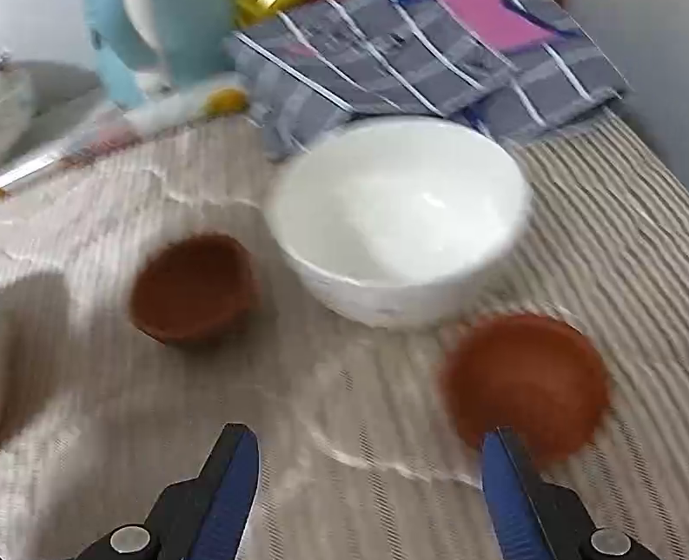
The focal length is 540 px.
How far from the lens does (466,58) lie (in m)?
0.372

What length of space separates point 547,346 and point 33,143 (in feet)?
1.778

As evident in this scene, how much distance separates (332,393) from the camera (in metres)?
0.252

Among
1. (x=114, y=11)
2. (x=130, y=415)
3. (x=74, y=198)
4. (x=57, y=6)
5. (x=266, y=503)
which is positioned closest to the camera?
(x=266, y=503)

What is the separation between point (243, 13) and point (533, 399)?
438mm

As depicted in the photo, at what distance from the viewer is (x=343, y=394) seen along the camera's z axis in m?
0.251

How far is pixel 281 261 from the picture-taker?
1.034ft

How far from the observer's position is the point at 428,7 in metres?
0.381

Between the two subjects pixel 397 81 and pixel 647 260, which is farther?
pixel 397 81

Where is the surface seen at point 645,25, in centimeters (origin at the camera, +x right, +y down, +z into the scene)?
(30.0, -26.3, 43.5)

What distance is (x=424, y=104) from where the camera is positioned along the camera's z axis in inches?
14.06

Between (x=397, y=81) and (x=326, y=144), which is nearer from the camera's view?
(x=326, y=144)

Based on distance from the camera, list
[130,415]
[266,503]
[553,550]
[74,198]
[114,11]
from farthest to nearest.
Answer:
[74,198], [114,11], [130,415], [266,503], [553,550]

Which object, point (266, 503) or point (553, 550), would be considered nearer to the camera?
point (553, 550)

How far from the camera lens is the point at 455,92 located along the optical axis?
359mm

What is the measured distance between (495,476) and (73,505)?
22.5cm

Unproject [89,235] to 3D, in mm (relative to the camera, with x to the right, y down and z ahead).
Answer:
(-191, -34, 369)

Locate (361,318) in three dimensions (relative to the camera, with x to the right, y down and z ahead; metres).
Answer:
(0.007, 0.017, 0.242)

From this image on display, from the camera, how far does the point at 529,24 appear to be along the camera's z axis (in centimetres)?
37.4

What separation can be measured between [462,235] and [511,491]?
19.9 cm

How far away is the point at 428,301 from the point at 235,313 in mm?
96

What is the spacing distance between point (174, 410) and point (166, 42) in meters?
0.324

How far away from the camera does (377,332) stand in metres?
0.272
